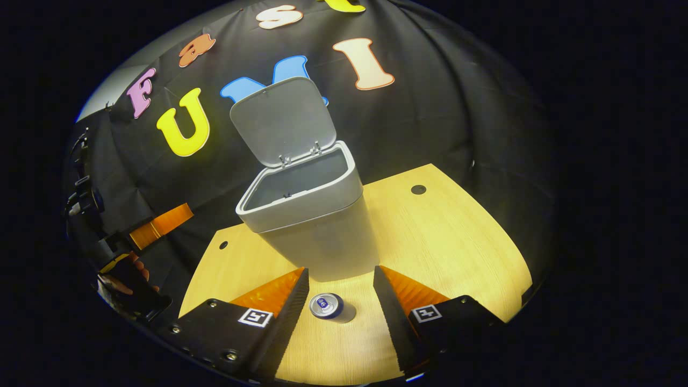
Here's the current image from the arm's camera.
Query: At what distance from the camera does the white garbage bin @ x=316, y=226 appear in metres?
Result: 0.254 metres.
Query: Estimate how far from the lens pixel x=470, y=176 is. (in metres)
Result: 0.711 metres.
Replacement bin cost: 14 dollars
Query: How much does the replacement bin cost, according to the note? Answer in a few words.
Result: 14 dollars
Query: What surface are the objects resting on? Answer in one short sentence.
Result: They are resting on a light wooden tabletop.
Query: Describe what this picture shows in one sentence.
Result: A wide-angle view from a gripper shows a can between its jaws and an open-lidded bin on a light wooden table, with colourful letters on a black backdrop behind.
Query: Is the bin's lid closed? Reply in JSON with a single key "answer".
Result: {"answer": "no"}
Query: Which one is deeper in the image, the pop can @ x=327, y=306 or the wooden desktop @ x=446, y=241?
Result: The wooden desktop.
